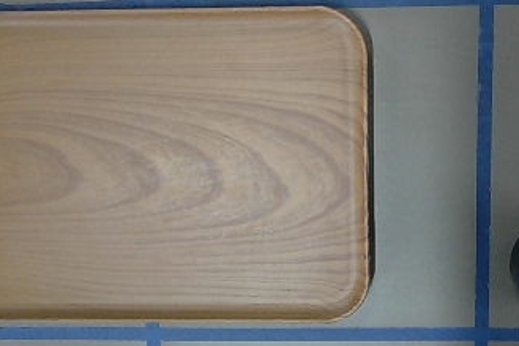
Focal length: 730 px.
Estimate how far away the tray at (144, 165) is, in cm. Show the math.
True size ≈ 22.2 cm
Edges: (145, 11), (149, 318)
Size in the image = √((149 - 145)² + (318 - 11)²) = 307 px
Depth = focal length × true size / size in the image = 730 × 22.2 / 307 = 52.8 cm
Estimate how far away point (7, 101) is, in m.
0.517
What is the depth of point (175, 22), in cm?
50.3
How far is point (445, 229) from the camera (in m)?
0.522
